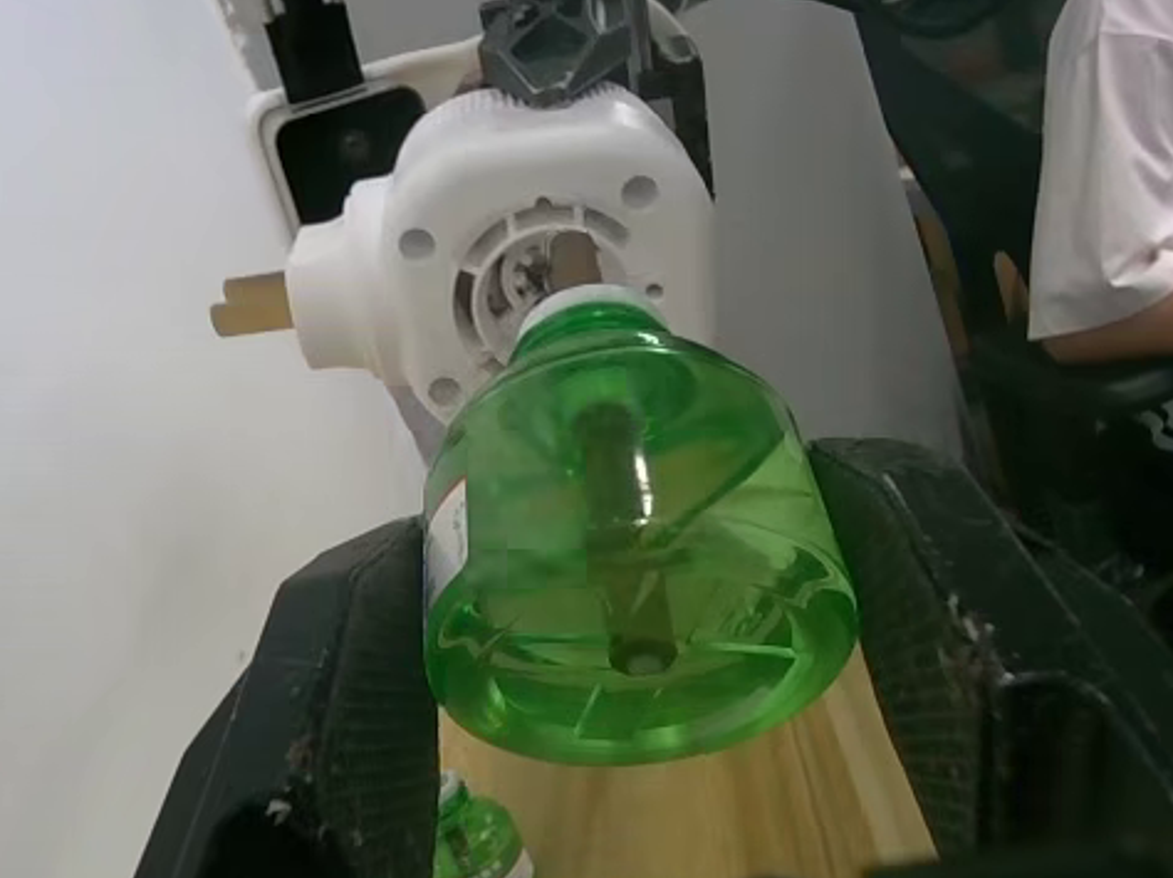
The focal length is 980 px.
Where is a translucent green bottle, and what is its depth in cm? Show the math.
Position in the image: (637, 582)
Opposite edges: (429, 525), (827, 525)
Span in pixels = 827 − 429 = 398 px
Actual span ≈ 3.9 cm
Distance = focal length × actual span ÷ span in pixels = 980 × 3.9 ÷ 398 = 9.6 cm
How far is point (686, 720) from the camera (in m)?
0.10
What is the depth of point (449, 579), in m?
0.09
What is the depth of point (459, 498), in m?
0.10
